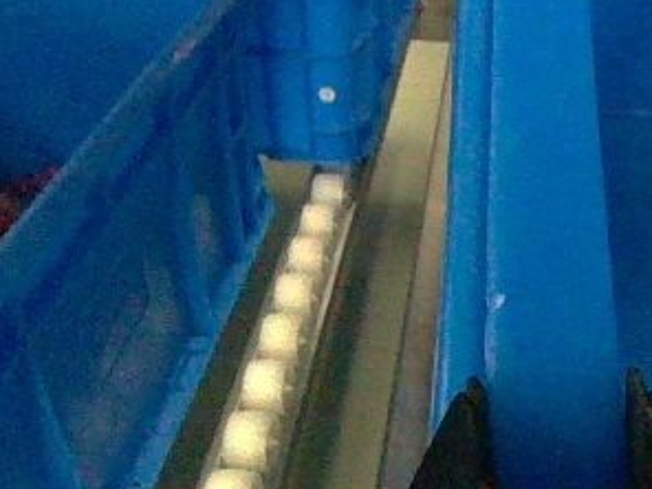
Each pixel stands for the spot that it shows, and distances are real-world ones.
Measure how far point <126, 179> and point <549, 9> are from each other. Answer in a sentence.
Taking depth into account, point <126, 179> and point <549, 9> are 26.1cm apart.
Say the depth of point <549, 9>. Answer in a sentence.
The distance between the camera and point <549, 9> comes out to 13.4cm.
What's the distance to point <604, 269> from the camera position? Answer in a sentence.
Point <604, 269> sits 10.1cm from the camera.
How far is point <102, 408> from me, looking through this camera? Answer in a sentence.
The estimated depth of point <102, 408> from the camera is 37.6cm.
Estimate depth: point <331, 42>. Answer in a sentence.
The camera is separated from point <331, 42> by 56.2cm.
